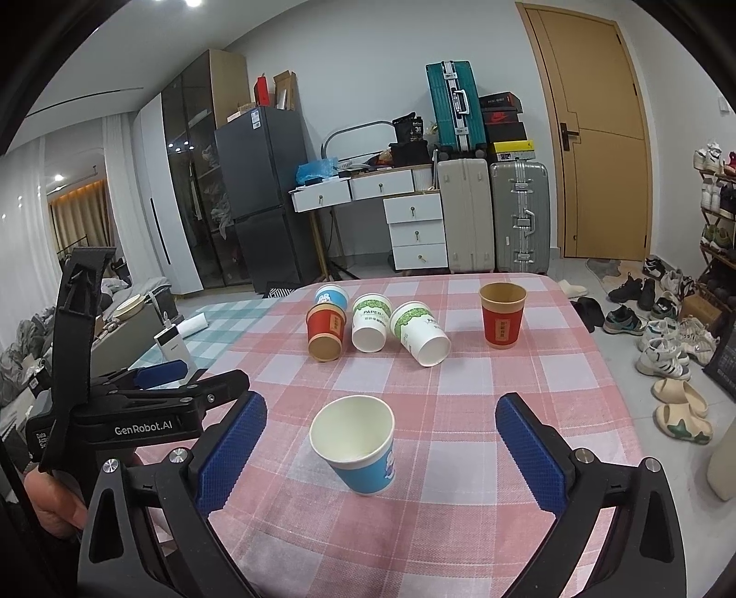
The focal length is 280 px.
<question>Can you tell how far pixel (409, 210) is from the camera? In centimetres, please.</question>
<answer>About 174.2 cm</answer>
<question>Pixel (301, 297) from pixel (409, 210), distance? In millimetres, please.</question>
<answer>About 1246 mm</answer>
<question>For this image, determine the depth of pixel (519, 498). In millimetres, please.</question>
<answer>About 196 mm</answer>
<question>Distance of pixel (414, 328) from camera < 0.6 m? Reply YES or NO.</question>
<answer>YES</answer>
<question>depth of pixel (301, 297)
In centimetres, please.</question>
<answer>About 75.3 cm</answer>
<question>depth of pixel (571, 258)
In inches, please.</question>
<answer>About 80.6 in</answer>
